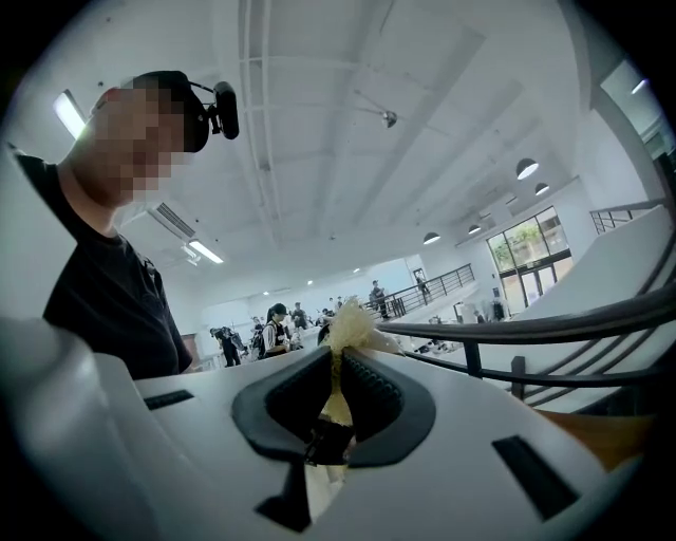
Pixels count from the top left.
<question>which one closer to camera, pixel (352, 284) or pixel (245, 174)?</question>
<answer>pixel (245, 174)</answer>
<question>For pixel (203, 231) and pixel (229, 325), whose distance to the camera is larger?</question>
<answer>pixel (229, 325)</answer>
<question>Figure out the depth difference between pixel (199, 333) and the closer pixel (427, 145)</question>
<answer>0.67 metres</answer>
